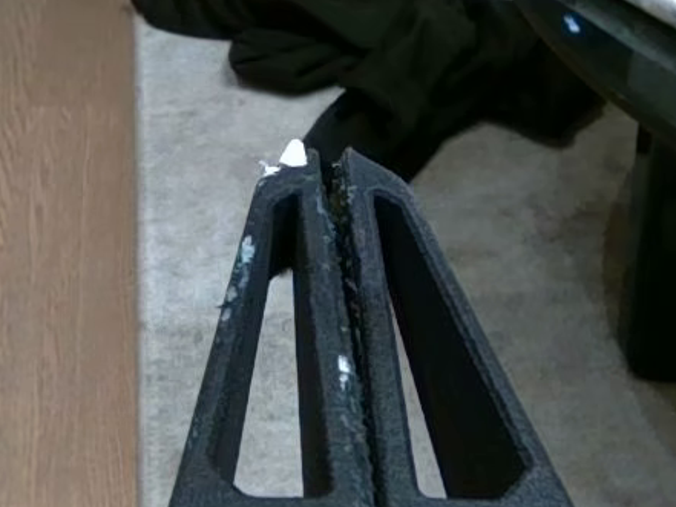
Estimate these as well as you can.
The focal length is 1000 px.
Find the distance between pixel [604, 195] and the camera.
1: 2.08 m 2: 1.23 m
2
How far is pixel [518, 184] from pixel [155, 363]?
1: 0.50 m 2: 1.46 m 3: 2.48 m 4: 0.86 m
1
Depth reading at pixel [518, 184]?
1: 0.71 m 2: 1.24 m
2
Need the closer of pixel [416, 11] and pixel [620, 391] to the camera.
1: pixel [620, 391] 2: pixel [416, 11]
1
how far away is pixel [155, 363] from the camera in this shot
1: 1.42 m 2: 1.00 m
2
